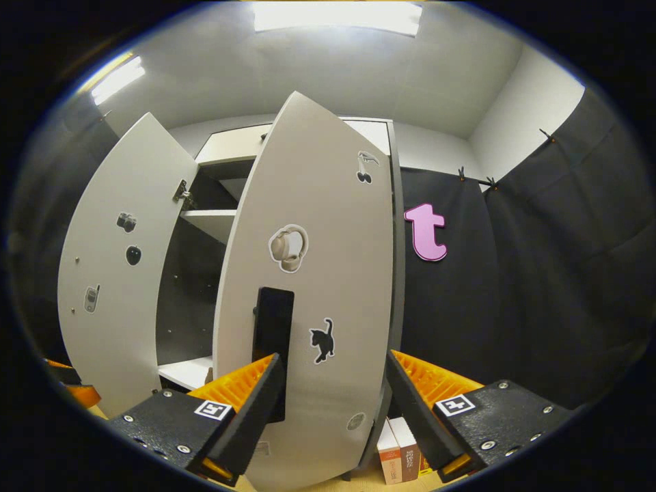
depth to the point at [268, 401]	9 cm.
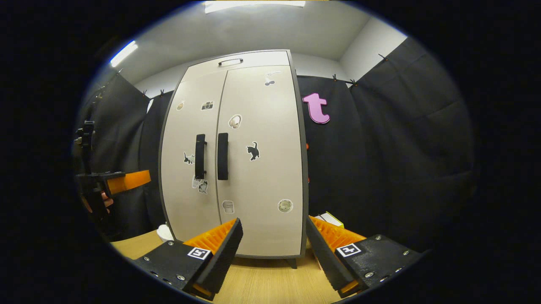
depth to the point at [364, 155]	78 cm.
